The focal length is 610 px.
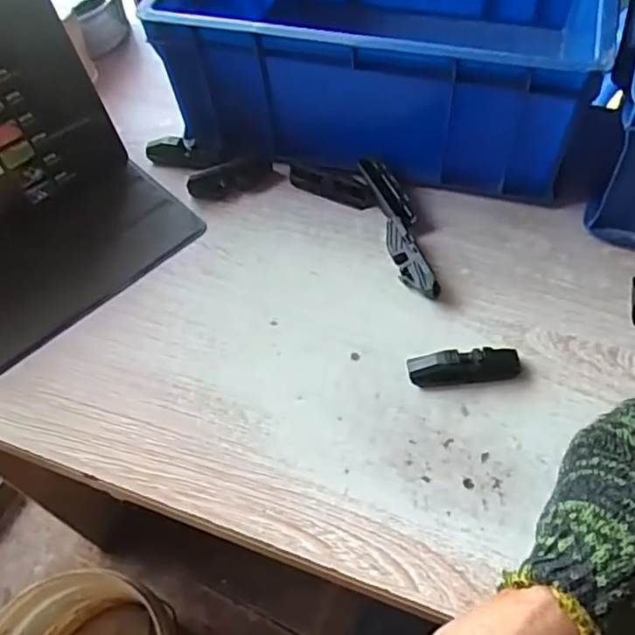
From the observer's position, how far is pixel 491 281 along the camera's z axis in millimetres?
459

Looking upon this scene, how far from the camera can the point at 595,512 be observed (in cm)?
27.7

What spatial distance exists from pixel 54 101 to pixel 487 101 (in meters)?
0.335

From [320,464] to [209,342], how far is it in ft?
0.406

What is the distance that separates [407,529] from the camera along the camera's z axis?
36.4 cm

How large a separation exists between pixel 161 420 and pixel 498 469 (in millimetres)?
221

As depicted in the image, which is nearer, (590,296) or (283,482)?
(283,482)

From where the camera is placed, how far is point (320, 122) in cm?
48.9

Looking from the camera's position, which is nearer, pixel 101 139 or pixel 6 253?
pixel 101 139

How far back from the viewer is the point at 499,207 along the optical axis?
49.8 cm

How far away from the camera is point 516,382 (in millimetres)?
412

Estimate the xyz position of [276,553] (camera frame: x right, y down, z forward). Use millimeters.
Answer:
(-24, 138, 361)

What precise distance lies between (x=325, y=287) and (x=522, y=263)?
0.492ft

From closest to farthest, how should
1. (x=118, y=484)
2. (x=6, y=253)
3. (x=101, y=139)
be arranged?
(x=118, y=484), (x=101, y=139), (x=6, y=253)

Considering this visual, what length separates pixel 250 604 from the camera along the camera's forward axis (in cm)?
104.0

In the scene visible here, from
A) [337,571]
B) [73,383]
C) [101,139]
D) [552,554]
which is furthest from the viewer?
[101,139]

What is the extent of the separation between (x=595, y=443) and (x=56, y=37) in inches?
18.31

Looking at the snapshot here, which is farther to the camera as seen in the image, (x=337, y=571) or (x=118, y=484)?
(x=118, y=484)

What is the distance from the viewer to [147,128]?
0.580 m

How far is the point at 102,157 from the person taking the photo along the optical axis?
1.724 ft

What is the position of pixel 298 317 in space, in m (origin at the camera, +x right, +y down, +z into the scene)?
(-0.014, 0.000, 0.453)

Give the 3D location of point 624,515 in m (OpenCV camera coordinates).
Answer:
(0.136, 0.088, 0.272)

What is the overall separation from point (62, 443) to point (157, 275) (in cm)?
14.6
